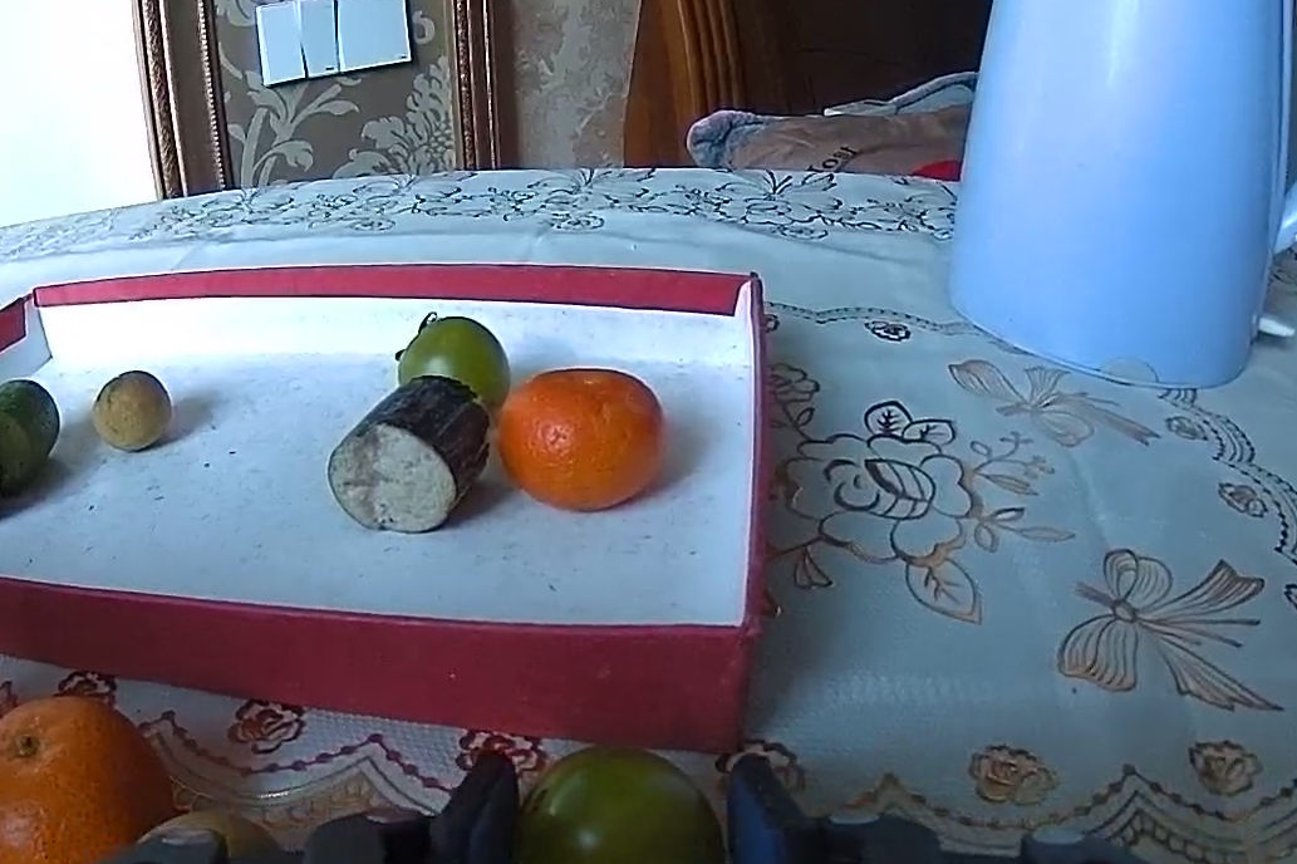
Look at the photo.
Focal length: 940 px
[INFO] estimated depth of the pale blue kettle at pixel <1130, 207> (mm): 310
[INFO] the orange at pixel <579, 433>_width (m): 0.04
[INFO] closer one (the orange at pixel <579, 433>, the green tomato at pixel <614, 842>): green tomato
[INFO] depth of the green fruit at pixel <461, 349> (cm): 28
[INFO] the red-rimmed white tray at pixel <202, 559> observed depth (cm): 24
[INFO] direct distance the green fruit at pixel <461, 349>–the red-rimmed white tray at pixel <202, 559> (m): 0.10
